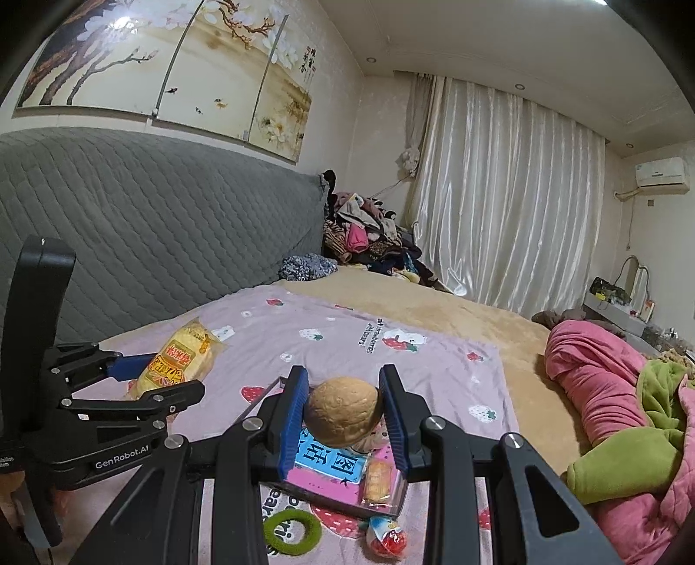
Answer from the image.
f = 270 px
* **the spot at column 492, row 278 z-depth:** 239.7 cm
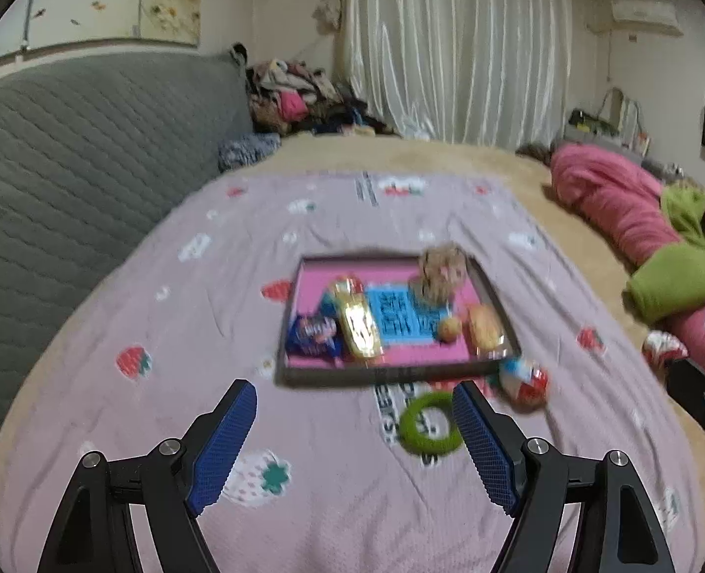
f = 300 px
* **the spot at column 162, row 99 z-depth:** 74.2 cm
